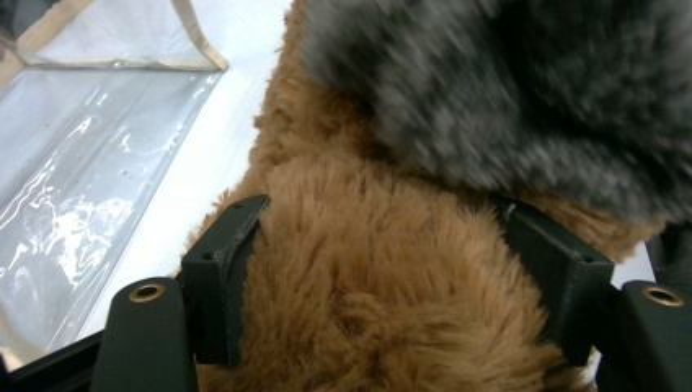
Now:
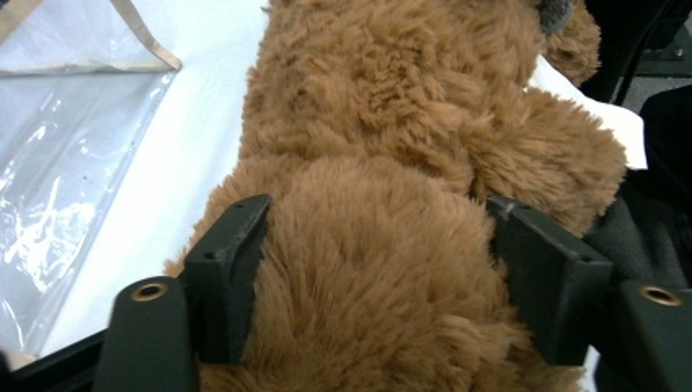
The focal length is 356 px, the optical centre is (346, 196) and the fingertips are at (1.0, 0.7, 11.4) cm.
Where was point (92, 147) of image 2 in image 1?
[133, 143]
